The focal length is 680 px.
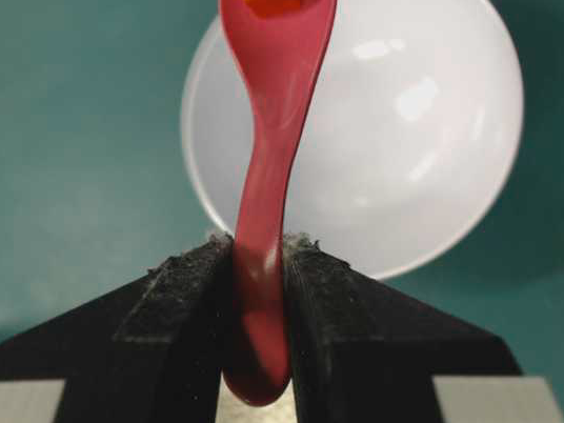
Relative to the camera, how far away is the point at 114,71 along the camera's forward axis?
1.400 feet

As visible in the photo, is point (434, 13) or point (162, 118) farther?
point (162, 118)

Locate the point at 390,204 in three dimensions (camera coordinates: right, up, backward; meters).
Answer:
(0.054, 0.003, -0.340)

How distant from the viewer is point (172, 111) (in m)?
0.41

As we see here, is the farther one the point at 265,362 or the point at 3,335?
the point at 3,335

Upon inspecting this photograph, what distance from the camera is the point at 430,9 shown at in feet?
1.04

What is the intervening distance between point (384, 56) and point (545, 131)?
3.41 inches

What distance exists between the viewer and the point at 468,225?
11.01 inches

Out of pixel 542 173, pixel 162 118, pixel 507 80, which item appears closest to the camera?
pixel 507 80

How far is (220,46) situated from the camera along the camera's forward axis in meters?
0.33

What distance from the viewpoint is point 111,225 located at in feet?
1.36

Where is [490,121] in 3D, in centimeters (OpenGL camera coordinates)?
(9.0, 3.9, -30.0)

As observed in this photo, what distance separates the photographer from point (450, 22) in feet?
1.02

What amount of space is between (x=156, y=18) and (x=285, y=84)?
0.925ft

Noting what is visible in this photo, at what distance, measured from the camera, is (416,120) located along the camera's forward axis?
341mm

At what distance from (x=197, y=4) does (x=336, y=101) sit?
0.12m

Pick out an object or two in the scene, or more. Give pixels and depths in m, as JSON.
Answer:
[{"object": "pink spoon", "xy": [268, 122], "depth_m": 0.164}, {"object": "white bowl", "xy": [424, 122], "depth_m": 0.338}]
